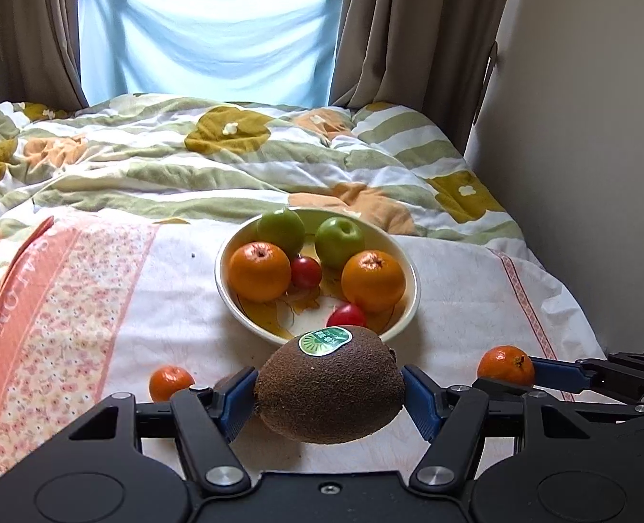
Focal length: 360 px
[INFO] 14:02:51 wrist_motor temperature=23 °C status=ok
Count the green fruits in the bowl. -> There are two green fruits in the bowl.
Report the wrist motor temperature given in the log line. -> The wrist motor temperature is 23 °C.
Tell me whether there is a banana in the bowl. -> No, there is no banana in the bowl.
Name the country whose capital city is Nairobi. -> Nairobi is the capital of Kenya.
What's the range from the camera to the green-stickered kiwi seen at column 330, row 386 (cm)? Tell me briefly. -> About 11.8 centimetres.
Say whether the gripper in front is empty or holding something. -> The gripper is holding a brown, fuzzy kiwi.
